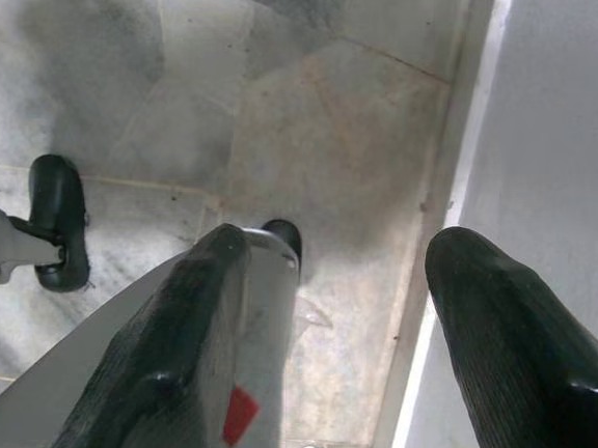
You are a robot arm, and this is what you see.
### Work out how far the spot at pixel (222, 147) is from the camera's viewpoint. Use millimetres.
About 606mm.

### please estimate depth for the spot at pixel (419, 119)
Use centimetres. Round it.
About 60cm.

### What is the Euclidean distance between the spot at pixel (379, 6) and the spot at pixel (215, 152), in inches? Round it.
About 12in.

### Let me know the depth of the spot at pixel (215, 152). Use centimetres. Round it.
About 61cm.

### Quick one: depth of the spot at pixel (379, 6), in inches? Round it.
About 23in.

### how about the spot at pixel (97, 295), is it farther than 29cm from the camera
Yes.

